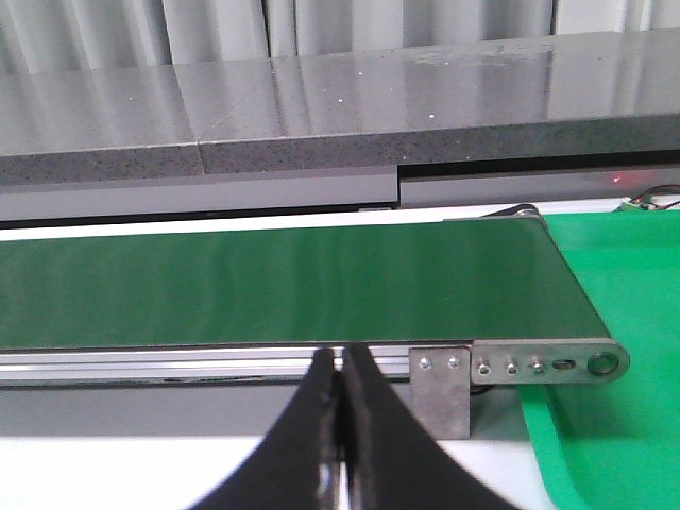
How much should the claw move across and up or down to aim at the green tray near (606, 440)? Measure in millimetres.
right: 153 and down: 142

What's the remaining forward stroke to the green tray near (606, 440)? Measure in millimetres. Digits only.
143

